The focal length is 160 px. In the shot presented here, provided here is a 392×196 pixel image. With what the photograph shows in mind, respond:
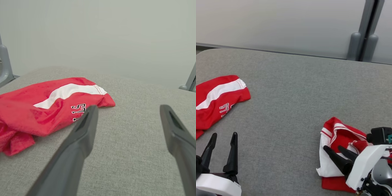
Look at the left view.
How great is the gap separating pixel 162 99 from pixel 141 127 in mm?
124

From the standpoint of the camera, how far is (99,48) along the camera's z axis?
74.9 centimetres

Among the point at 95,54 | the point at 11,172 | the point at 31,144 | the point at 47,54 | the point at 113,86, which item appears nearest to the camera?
the point at 11,172

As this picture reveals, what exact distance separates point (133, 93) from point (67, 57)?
1.812 ft

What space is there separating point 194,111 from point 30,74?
0.412m

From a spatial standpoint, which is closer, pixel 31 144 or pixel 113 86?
pixel 31 144

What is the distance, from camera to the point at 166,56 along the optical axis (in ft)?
2.209

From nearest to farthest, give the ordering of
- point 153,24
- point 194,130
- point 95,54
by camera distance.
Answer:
point 194,130 < point 153,24 < point 95,54

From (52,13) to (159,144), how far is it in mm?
729

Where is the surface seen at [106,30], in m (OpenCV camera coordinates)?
(0.038, -0.301, 0.696)

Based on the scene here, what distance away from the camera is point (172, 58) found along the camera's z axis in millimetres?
667

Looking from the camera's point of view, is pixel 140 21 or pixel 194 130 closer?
pixel 194 130

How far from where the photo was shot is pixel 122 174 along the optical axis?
0.194m

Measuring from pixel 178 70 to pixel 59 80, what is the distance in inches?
22.72

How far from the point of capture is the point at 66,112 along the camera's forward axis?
9.91 inches

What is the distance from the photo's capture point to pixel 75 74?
0.437 metres

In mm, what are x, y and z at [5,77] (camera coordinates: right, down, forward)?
(-502, -114, 969)

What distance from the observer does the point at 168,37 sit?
24.78 inches

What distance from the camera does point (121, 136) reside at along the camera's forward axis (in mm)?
243

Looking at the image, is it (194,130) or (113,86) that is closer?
(194,130)

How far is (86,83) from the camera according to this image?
0.358 m

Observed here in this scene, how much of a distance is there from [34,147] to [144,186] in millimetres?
150

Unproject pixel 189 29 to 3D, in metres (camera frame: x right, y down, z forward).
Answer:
(0.378, -0.290, 0.586)
